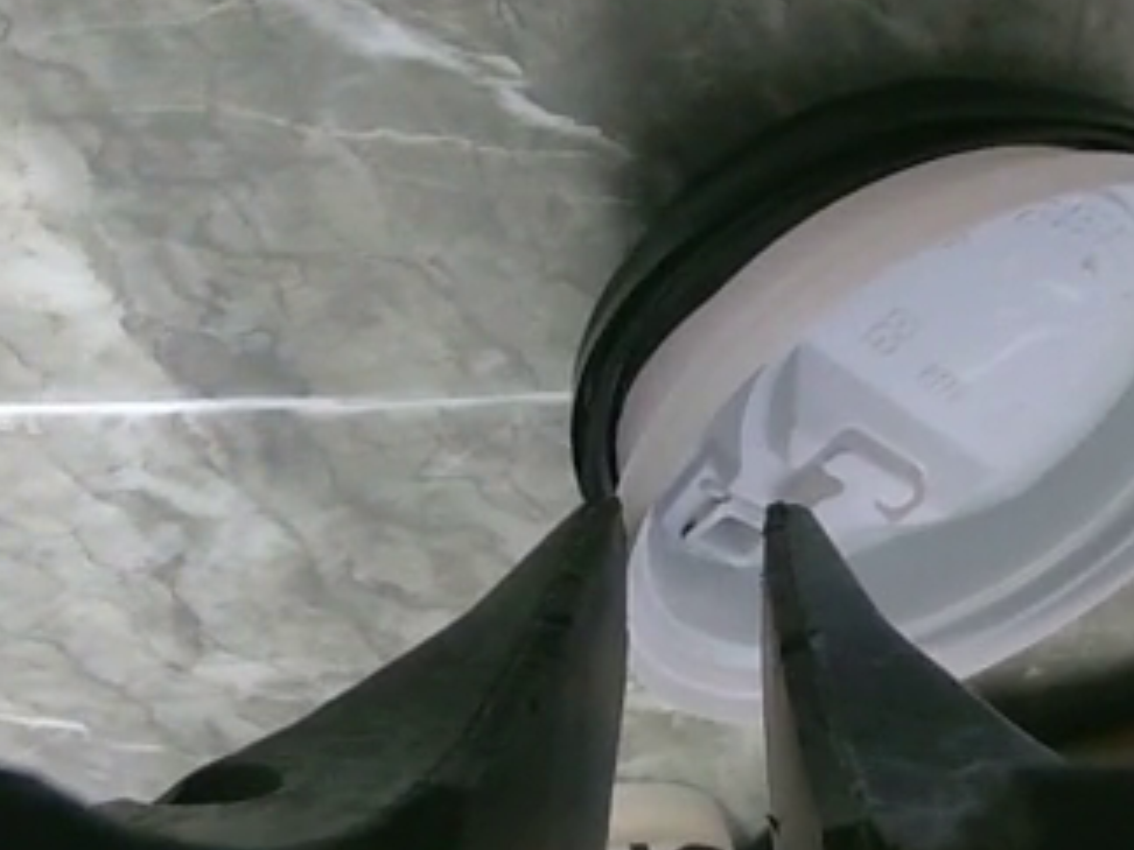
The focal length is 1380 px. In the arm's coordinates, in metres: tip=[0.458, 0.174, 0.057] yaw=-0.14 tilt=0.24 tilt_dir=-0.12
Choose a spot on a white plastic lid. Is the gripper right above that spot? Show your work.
White plastic lid: at (1013, 355)
Spot straight below the gripper: (677, 473)
Error right in the picture ≈ 0.046 m
Error up in the picture ≈ -0.010 m (as if seen from straight overhead; perspective puts the point's pixel above the landing spot)
Picture right, in the arm's axes = (cos(yaw), sin(yaw)) = (cos(-0.14), sin(-0.14)) = (0.990, -0.140)
Picture up, in the arm's axes = (-sin(yaw), cos(yaw)) = (0.140, 0.990)
Move = error right · picture right + error up · picture up = 0.046 · (0.990, -0.140) + (-0.010) · (0.140, 0.990) = (0.044, -0.016) m
New position = tip + move = (0.458, 0.174) + (0.044, -0.016) = (0.502, 0.158) m
Length of the move = √(0.044² + (-0.016)²) = 0.047 m
Lined up (within 0.02 m)? 0.047 ≥ 0.02, so no
